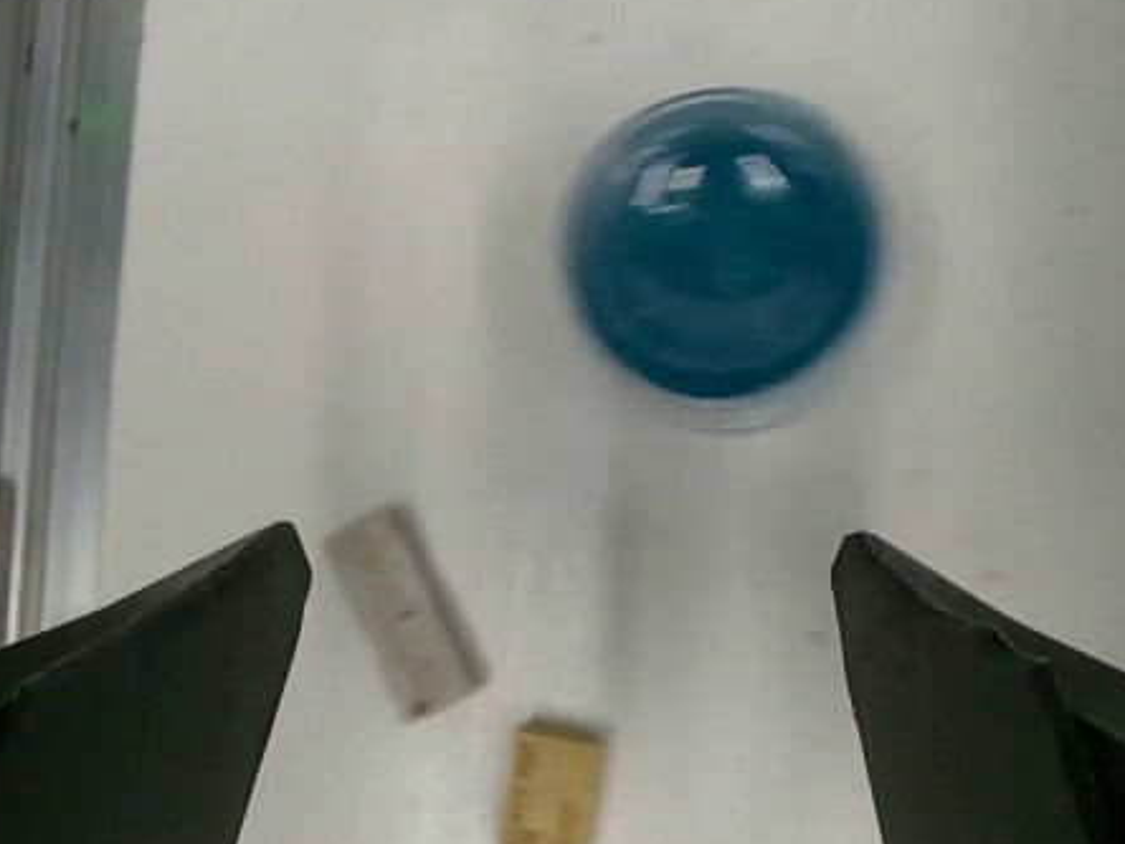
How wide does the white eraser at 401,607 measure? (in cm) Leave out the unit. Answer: 2.3
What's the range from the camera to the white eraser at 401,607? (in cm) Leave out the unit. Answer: 25.0
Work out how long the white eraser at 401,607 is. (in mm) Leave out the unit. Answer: 53
